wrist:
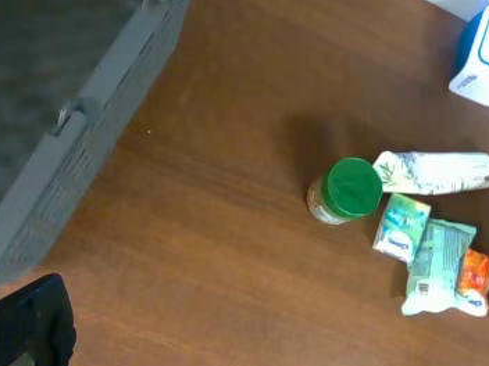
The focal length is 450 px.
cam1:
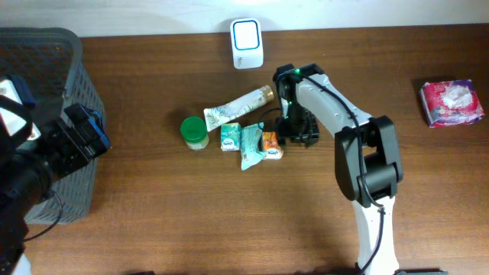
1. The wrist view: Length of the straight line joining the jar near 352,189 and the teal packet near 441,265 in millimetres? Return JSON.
{"result_mm": 155}
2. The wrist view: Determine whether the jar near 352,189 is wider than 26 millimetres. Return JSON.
{"result": true}
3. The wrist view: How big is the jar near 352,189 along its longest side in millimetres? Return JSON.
{"result_mm": 91}
